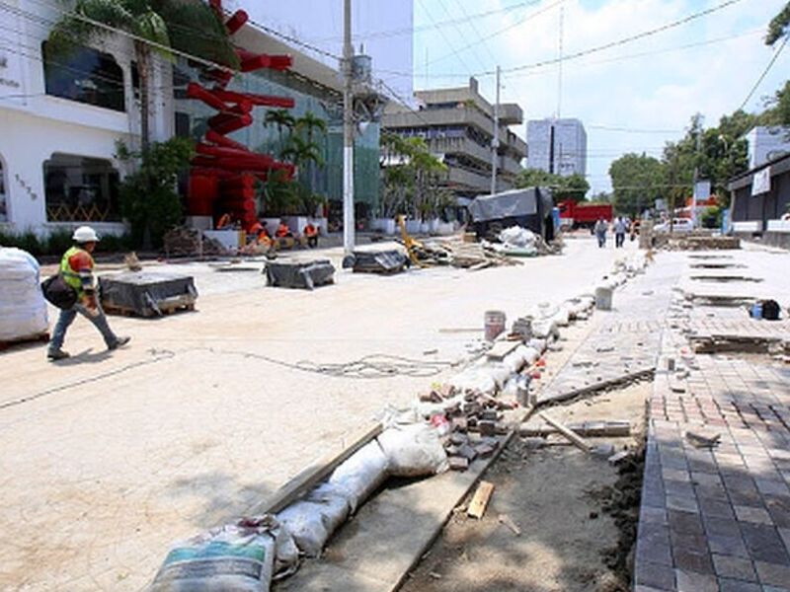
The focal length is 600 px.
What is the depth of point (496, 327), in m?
7.738
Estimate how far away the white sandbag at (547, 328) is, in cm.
767.6
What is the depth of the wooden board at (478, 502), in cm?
350.6
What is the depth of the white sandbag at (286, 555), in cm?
278.1
